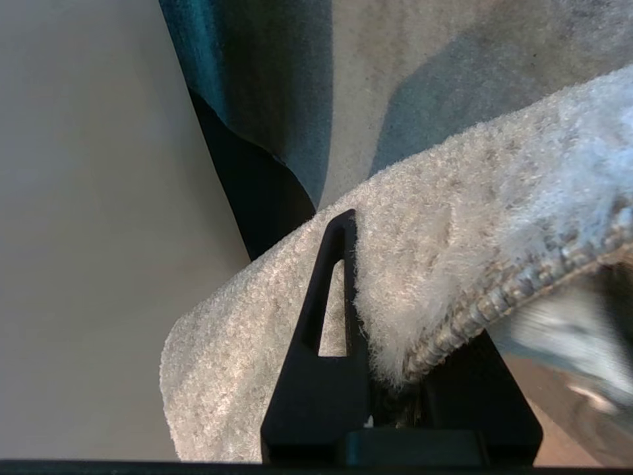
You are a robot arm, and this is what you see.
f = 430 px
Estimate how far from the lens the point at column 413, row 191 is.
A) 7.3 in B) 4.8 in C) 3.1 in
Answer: B) 4.8 in
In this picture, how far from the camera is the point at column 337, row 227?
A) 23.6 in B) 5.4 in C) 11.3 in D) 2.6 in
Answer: B) 5.4 in
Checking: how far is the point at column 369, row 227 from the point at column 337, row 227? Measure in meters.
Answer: 0.014 m.
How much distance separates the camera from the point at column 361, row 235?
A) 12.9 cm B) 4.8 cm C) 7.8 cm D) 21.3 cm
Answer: A) 12.9 cm
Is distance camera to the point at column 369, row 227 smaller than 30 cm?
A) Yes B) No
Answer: A) Yes
